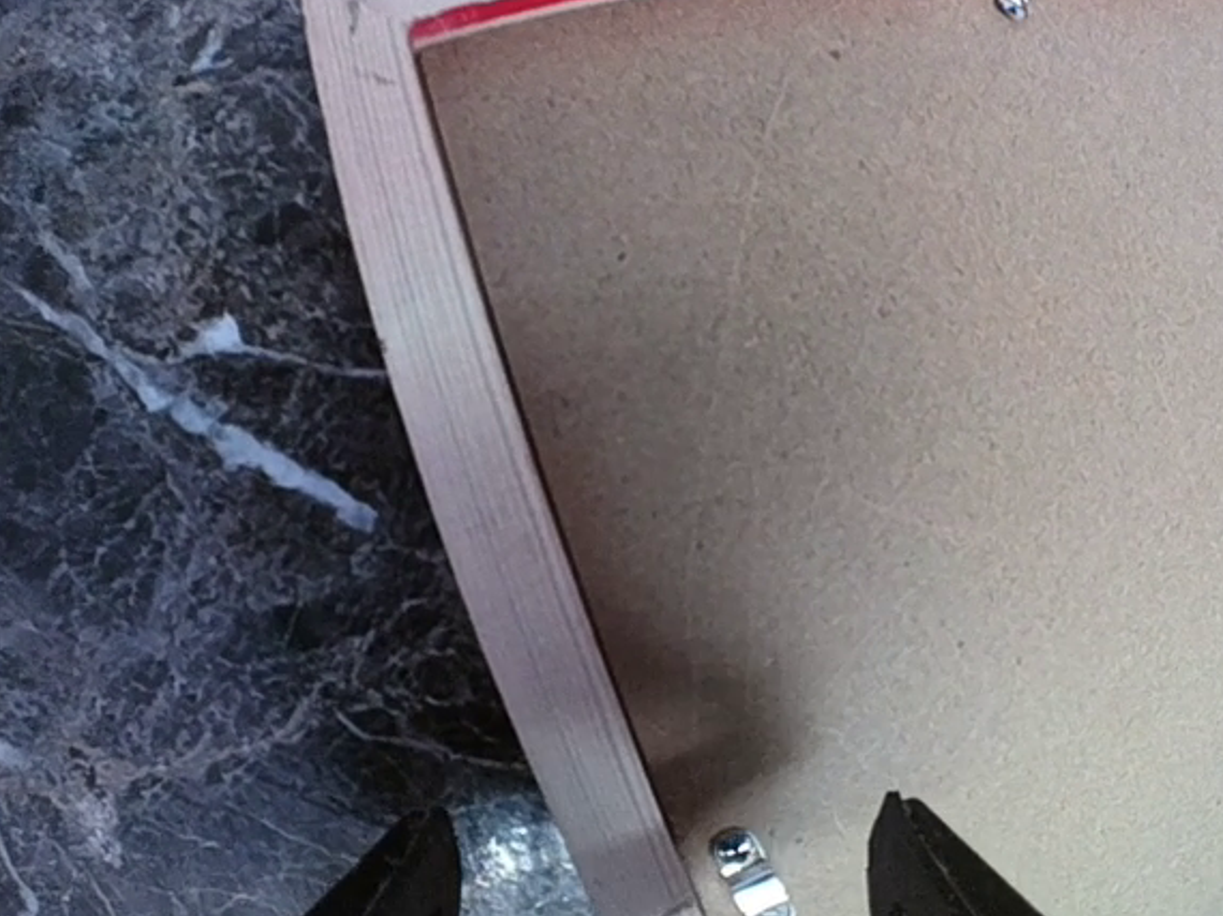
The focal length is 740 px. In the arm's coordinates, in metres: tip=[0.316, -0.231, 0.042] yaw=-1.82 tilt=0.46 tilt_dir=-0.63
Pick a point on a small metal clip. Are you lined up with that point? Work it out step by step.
Small metal clip: at (737, 850)
Where the gripper would land: (643, 788)
Gap right in the picture: about 0.018 m
Gap up in the picture: about -0.017 m
Picture right, in the arm's axes = (cos(yaw), sin(yaw)) = (cos(-1.82), sin(-1.82)) = (-0.247, -0.969)
Picture up, in the arm's axes = (-sin(yaw), cos(yaw)) = (0.969, -0.247)
Move = gap right * picture right + gap up * picture up = 0.018 * (-0.247, -0.969) + (-0.017) * (0.969, -0.247) = (-0.021, -0.013) m
Goal = tip + move = (0.316, -0.231) + (-0.021, -0.013) = (0.295, -0.244) m
Length of the move = sqrt((-0.021)^2 + (-0.013)^2) = 0.025 m
Lined up (within 0.02 m)? 0.025 >= 0.02, so no
